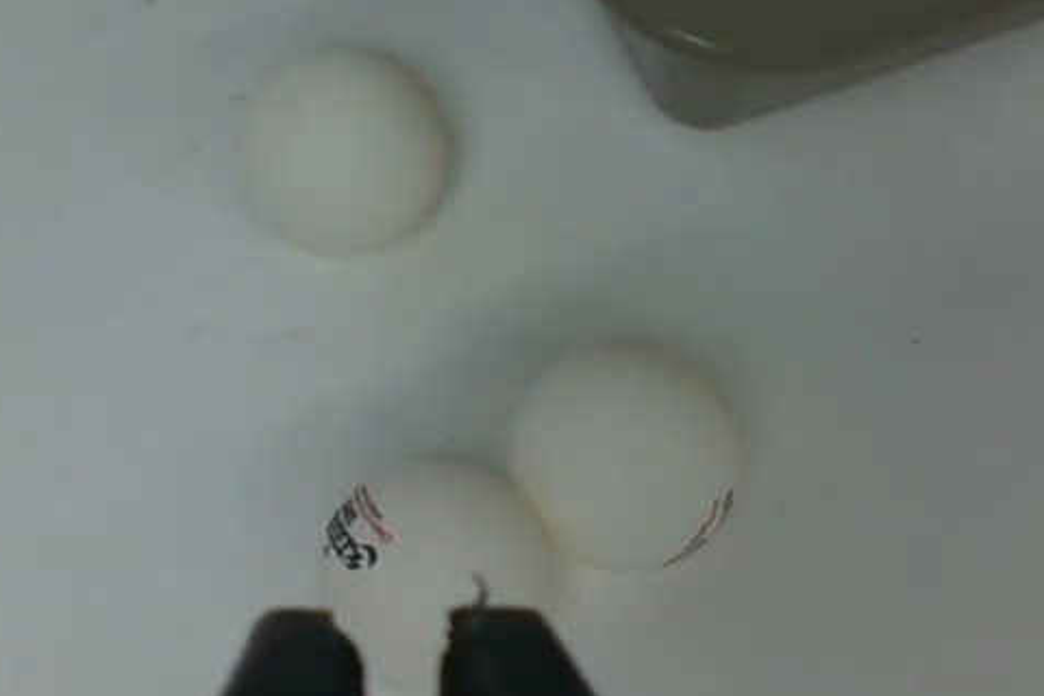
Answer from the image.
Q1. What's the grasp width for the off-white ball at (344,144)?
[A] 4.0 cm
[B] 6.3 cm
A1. A

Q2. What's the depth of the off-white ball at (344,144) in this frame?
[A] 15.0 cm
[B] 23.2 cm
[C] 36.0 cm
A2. C

